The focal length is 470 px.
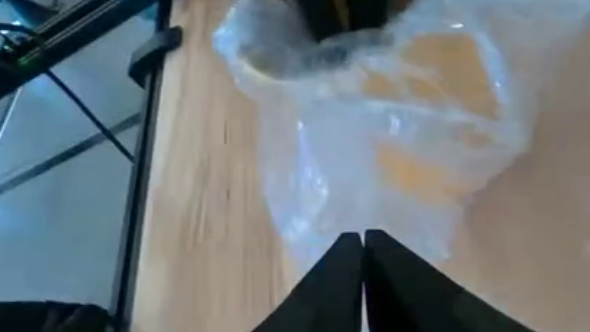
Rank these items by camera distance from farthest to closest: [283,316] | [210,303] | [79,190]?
1. [79,190]
2. [210,303]
3. [283,316]

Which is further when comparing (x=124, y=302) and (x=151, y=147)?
(x=151, y=147)

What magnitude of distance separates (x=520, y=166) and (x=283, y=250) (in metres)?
0.117

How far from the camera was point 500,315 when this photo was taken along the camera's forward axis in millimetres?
64

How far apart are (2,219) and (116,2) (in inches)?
76.67

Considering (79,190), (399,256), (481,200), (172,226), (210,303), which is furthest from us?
(79,190)

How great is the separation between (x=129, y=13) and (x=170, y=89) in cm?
16.7

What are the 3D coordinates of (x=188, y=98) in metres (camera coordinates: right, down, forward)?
(-0.080, -0.051, 0.361)

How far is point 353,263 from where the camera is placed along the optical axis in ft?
0.275

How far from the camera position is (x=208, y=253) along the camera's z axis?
26.0cm

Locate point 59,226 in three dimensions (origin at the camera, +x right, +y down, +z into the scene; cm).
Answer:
(-88.5, 22.9, 180.5)

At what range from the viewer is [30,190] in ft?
6.851

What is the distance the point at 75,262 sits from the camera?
1628 mm

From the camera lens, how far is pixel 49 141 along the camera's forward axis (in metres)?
2.278

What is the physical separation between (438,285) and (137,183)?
0.966 feet

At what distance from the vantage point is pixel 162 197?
30.9 centimetres

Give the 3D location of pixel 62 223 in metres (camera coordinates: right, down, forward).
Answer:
(-0.875, 0.218, 1.805)

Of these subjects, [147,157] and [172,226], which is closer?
[172,226]

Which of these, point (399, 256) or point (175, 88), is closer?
point (399, 256)

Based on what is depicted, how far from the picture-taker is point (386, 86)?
15.4 centimetres

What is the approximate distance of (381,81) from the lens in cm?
15.4

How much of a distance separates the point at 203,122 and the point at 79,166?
1.845 meters

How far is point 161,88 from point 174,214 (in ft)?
0.464
